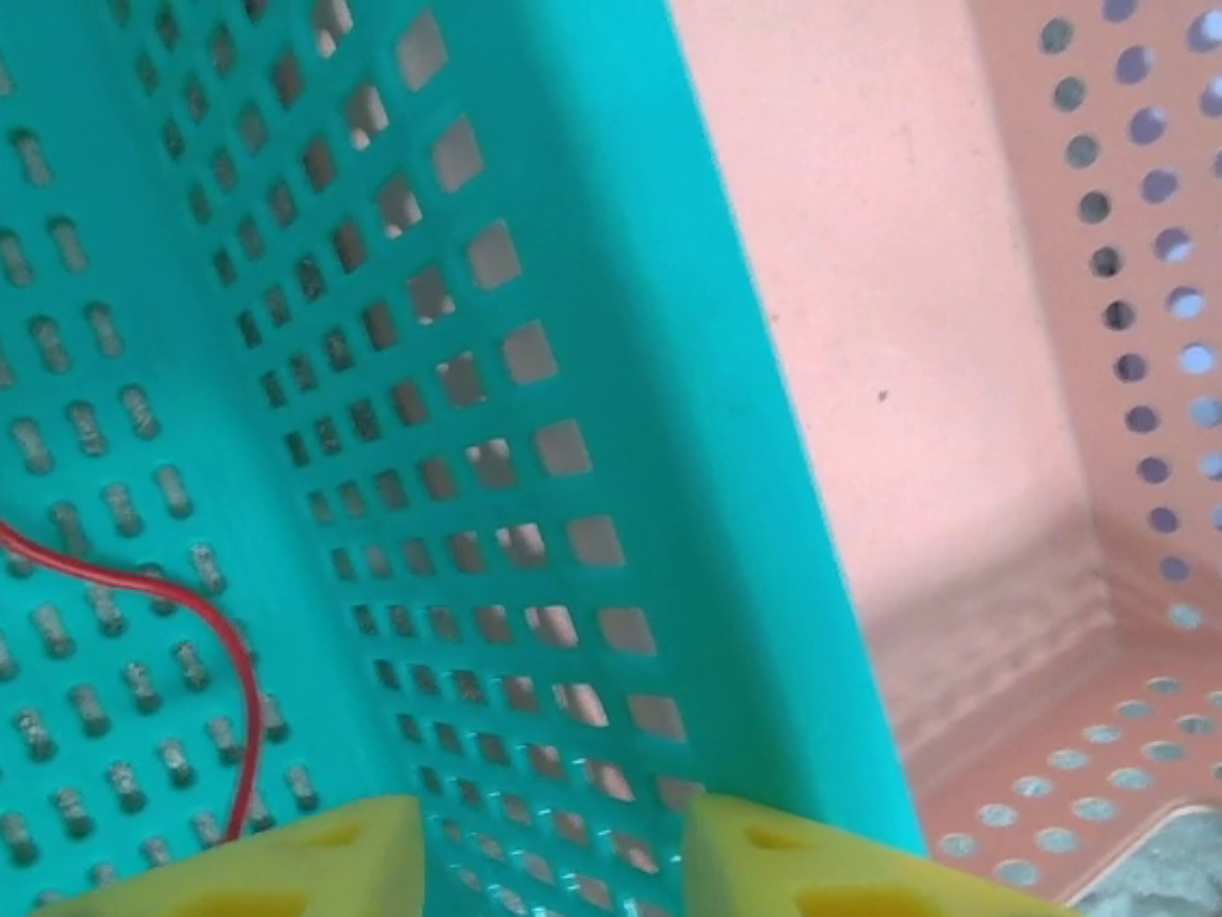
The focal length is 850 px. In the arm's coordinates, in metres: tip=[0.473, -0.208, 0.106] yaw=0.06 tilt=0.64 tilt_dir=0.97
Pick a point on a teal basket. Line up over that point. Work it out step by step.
Teal basket: at (328, 313)
Spot straight below the gripper: (402, 733)
Offset right in the picture ~ -0.019 m
Offset up in the picture ~ 0.065 m
Picture right, in the arm's axes = (cos(yaw), sin(yaw)) = (cos(0.06), sin(0.06)) = (0.998, 0.060)
Picture up, in the arm's axes = (-sin(yaw), cos(yaw)) = (-0.060, 0.998)
Move = offset right * picture right + offset up * picture up = -0.019 * (0.998, 0.060) + 0.065 * (-0.060, 0.998) = (-0.023, 0.064) m
New position = tip + move = (0.473, -0.208) + (-0.023, 0.064) = (0.450, -0.144) m
Length of the move = sqrt((-0.023)**2 + 0.064**2) = 0.068 m
Lined up before the move (within 0.02 m)? 0.068 >= 0.02, so no
